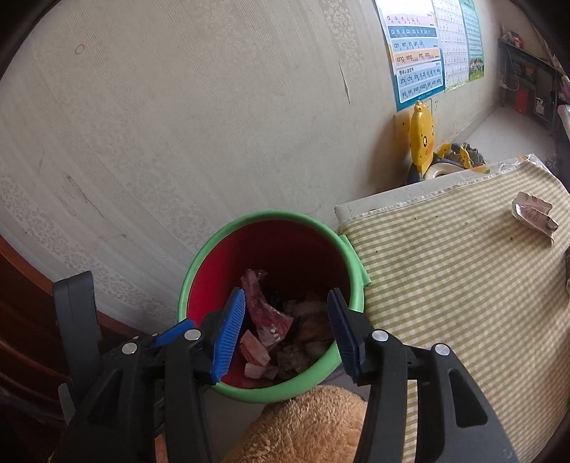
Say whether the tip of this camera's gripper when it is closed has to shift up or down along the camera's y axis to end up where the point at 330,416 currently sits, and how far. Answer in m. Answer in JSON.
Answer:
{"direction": "down", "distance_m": 0.112}

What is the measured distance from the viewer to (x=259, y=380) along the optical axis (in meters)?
0.276

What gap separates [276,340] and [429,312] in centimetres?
21.7

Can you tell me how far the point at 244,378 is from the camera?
0.851 ft

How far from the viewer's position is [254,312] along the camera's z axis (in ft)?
1.081

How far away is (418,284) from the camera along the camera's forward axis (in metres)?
0.209

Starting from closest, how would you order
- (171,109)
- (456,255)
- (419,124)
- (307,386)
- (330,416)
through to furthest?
(330,416)
(307,386)
(456,255)
(171,109)
(419,124)

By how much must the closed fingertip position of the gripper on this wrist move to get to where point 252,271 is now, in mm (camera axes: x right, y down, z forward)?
(-58, 16, 236)

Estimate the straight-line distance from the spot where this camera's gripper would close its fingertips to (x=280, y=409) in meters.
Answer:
0.130

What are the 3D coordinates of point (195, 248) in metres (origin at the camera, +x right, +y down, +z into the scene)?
(-0.214, 0.020, 0.485)

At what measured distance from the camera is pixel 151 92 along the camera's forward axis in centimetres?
24.4

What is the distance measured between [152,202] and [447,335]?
50.3cm

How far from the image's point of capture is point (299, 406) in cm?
15.7

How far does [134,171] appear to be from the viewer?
1.018 ft

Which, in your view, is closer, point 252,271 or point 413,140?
point 252,271

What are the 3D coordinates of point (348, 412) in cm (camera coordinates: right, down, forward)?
(5.4, 14.8, 13.9)

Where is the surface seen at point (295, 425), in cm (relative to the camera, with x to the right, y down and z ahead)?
(0.8, 15.9, 13.8)

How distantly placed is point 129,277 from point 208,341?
496mm

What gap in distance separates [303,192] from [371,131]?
0.270m

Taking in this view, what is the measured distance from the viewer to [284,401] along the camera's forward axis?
0.566 ft

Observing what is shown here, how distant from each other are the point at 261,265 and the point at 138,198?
0.891 feet

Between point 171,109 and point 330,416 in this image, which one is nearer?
point 330,416

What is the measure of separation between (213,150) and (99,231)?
0.293 m

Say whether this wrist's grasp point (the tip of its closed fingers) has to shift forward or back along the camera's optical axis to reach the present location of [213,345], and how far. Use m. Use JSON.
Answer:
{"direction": "back", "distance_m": 0.056}

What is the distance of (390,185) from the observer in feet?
2.399

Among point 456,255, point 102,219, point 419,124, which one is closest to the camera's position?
point 456,255

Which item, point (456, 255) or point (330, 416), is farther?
point (456, 255)
